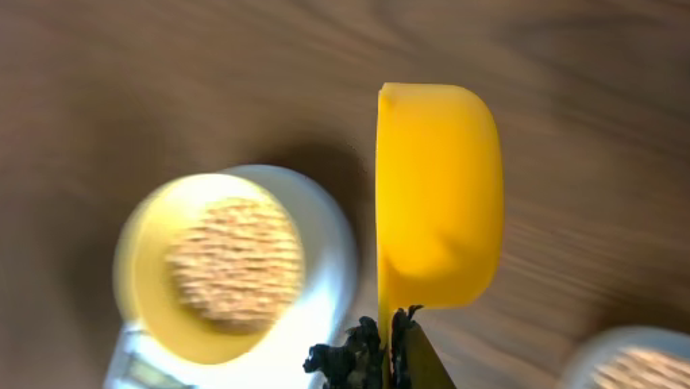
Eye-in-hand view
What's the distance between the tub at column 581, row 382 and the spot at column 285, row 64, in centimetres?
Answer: Around 31.3 centimetres.
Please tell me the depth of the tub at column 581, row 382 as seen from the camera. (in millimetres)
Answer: Around 227 millimetres.
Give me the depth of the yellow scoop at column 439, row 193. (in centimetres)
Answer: Around 10.0 centimetres.
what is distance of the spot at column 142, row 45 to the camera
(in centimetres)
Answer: Around 41.0 centimetres.
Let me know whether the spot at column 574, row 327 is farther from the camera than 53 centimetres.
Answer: Nope.
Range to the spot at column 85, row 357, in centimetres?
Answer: Around 38.5 centimetres.
